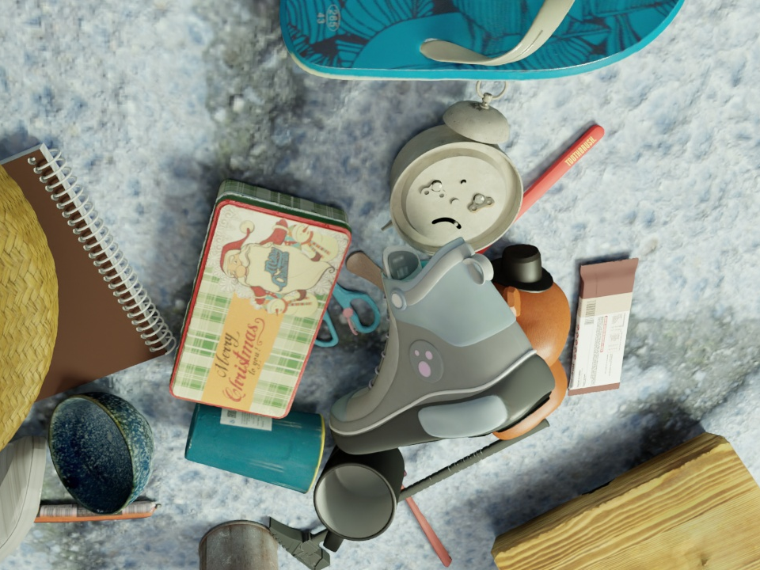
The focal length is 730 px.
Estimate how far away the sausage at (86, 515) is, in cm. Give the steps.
Endpoints: (37, 513), (156, 509)
True size: about 12.3 cm
Size in pixels = sqrt((156 - 37)^2 + (513 - 509)^2) = 119 px
Depth = focal length * true size / size in pixels = 730 * 12.3 / 119 = 75.5 cm
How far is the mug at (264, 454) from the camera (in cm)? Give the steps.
Endpoints: (189, 428), (322, 456)
True size: about 13.0 cm
Size in pixels = sqrt((322 - 189)^2 + (456 - 428)^2) = 136 px
Depth = focal length * true size / size in pixels = 730 * 13.0 / 136 = 69.8 cm
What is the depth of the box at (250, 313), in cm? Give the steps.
Endpoints: (289, 195), (233, 410)
True size: about 19.1 cm
Size in pixels = sqrt((289 - 233)^2 + (410 - 195)^2) = 222 px
Depth = focal length * true size / size in pixels = 730 * 19.1 / 222 = 62.8 cm
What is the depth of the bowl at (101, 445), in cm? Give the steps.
Endpoints: (99, 391), (99, 514)
True size: about 11.4 cm
Size in pixels = 514 - 391 = 123 px
Depth = focal length * true size / size in pixels = 730 * 11.4 / 123 = 67.7 cm
